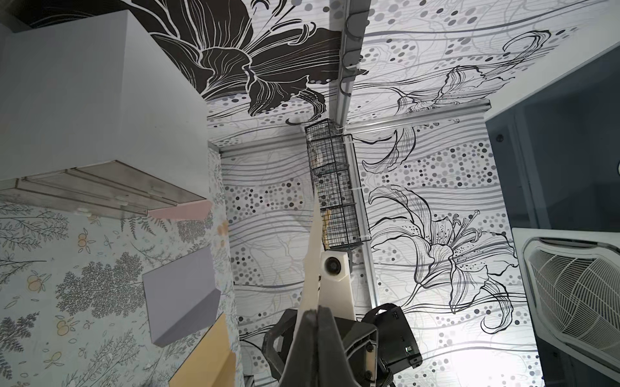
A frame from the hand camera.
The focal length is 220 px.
Find out if the spot at pixel (324,79) is farther than 1200 mm from the camera
Return a boolean. False
Where along the depth axis is the spot at pixel (275,64), counting from the camera? 436 mm.
I want to know how far the spot at pixel (203,66) is from the camera. 408 mm.
i need the depth for the spot at pixel (322,360) 65 mm.
